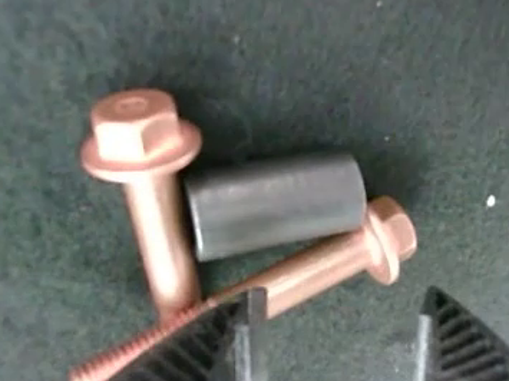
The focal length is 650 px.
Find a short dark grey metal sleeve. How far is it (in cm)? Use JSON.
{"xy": [273, 202], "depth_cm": 13.7}
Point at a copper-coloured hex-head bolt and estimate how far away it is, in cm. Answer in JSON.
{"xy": [158, 227], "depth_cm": 13.3}
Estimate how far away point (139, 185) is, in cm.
12.7
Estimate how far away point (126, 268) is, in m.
0.148
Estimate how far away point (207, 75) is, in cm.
13.6
